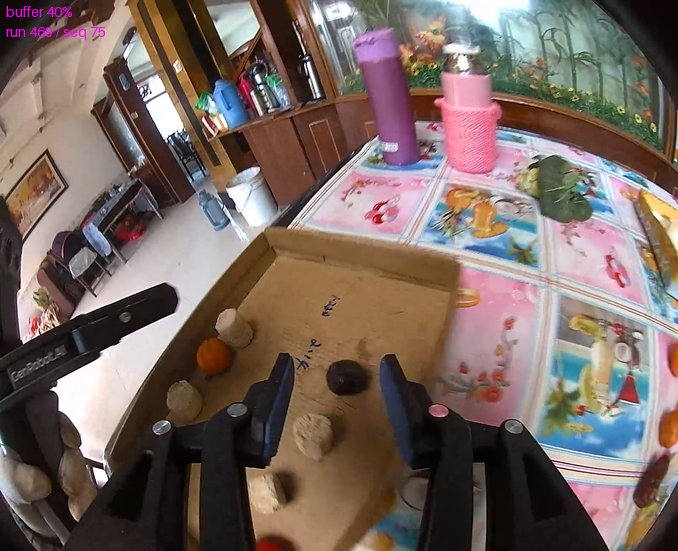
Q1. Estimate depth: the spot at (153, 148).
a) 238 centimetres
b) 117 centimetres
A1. a

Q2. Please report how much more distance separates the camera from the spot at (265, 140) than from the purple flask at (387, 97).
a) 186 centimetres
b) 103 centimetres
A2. b

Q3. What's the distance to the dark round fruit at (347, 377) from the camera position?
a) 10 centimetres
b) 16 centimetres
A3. b

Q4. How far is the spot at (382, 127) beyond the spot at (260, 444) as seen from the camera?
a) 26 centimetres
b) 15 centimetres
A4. a

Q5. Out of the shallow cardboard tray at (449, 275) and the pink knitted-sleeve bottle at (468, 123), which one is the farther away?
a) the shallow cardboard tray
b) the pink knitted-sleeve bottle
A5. b

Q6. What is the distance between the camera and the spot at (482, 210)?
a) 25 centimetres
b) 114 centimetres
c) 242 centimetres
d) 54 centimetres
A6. a

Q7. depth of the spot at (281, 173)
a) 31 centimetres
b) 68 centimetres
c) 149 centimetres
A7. c

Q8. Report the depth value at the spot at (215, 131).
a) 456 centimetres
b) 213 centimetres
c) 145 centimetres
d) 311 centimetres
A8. c

